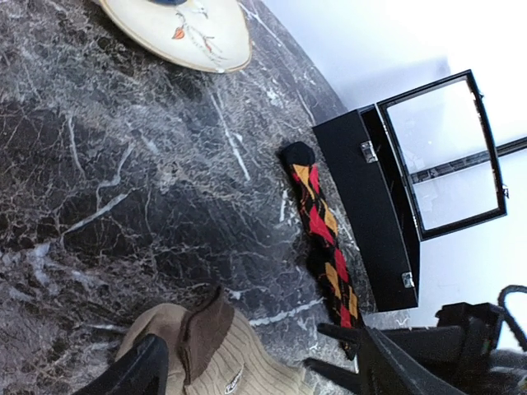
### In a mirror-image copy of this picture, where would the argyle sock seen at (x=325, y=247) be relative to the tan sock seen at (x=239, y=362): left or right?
left

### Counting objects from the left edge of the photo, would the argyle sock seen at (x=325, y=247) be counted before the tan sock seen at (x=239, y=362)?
no

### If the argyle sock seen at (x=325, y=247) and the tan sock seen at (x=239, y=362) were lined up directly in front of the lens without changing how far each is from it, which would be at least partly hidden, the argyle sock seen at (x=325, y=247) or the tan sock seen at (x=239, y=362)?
the argyle sock

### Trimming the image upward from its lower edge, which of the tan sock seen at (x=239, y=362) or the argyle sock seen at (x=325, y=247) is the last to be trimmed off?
the argyle sock

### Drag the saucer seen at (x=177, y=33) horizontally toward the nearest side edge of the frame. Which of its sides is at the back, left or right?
right

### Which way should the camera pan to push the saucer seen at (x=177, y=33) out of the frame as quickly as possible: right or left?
right

